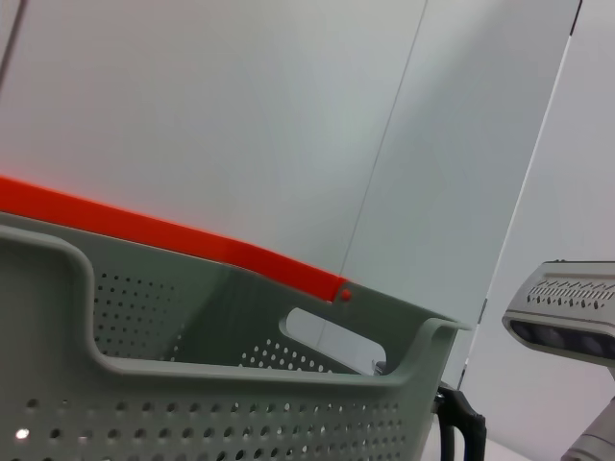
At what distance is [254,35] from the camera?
511mm

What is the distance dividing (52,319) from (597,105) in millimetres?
907

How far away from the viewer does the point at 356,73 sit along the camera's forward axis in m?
0.610

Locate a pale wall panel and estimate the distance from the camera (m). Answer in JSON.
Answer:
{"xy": [239, 125], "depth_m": 0.525}

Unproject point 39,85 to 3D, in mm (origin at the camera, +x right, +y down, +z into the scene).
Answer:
(-178, -101, 401)

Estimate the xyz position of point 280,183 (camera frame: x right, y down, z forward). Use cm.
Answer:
(-2.1, -5.0, 57.6)

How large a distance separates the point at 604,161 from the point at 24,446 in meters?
0.884

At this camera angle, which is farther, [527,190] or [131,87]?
[527,190]

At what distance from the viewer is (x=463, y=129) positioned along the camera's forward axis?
2.554 feet

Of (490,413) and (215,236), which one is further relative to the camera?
(490,413)

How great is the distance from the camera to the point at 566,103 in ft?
3.005

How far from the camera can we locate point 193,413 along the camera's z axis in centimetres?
22.8

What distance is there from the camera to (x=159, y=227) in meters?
0.485

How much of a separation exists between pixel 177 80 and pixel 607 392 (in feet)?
2.361

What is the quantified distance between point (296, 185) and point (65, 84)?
0.246 metres

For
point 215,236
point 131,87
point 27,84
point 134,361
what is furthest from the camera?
point 215,236

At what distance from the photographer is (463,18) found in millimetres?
717

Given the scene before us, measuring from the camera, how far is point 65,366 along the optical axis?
7.39 inches
